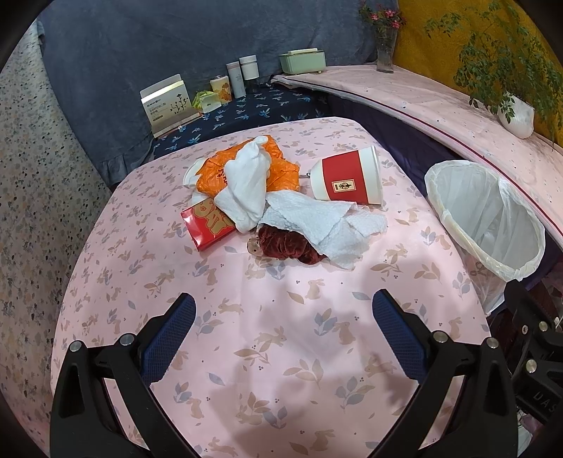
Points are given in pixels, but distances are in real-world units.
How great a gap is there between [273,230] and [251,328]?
0.105 m

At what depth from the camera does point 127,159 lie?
775 mm

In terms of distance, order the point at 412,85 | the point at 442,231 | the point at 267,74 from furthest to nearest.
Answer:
1. the point at 267,74
2. the point at 412,85
3. the point at 442,231

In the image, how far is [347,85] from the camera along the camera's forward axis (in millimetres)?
570

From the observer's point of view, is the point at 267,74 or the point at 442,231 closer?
the point at 442,231

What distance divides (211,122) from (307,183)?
583mm

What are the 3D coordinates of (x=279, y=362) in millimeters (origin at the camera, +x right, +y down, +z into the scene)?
(-2, 121, 170)

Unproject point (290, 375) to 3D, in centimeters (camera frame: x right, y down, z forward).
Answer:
(0.7, 13.0, 16.0)

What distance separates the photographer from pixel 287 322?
7.69 inches

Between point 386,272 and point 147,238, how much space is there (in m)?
0.345

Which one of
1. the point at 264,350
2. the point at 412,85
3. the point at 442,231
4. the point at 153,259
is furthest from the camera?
the point at 412,85

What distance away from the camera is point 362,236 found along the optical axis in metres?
0.228

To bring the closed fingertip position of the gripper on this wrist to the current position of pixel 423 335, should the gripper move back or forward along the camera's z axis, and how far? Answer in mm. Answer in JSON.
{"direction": "back", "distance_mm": 66}

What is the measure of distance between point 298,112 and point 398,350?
2.771 ft

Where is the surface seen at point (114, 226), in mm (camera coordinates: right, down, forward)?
(-355, -6, 357)

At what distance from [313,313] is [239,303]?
0.078 metres

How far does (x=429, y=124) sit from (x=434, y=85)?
2.048 ft

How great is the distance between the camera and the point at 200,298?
22.6 cm

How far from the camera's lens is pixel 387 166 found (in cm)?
32.1

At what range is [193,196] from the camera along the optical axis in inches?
11.81

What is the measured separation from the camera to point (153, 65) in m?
0.613

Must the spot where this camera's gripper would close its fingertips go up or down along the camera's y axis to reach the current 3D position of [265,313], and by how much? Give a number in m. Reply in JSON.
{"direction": "down", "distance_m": 0.050}

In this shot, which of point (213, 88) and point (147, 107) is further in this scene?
point (213, 88)

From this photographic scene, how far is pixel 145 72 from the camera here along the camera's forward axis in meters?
0.613

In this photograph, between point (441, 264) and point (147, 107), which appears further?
point (147, 107)

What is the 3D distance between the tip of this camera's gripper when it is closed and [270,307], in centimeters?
9.0

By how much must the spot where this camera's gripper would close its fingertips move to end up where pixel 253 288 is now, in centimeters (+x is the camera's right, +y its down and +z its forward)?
(-3.0, 2.9, 9.5)
